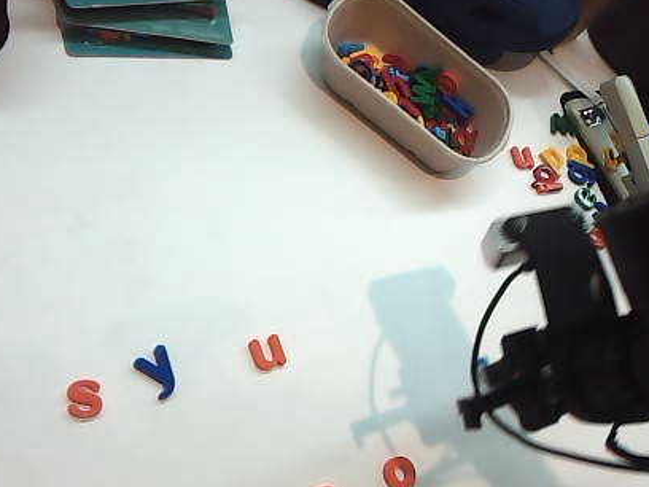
Q1. Which one is less deep in the scene, the point at (85, 120) or the point at (630, 344)?
A1. point at (630, 344)

Q2. Which one is less deep in the scene, the point at (193, 322) or the point at (430, 58)?
A2. point at (193, 322)

Q3. Give me the range from the camera to the point at (107, 120). (in millimeters) Just the number.
A3. 565

Q4. 420 mm: is the point at (163, 234) farther than that from the camera?
A4. yep

Q5. How far does the camera sit from the point at (143, 293) (millimeters)? Just the number.
A5. 515

Q6. What is the direct line distance between the point at (630, 344) and the point at (85, 120) (millimeters)? Just the number.
A6. 413

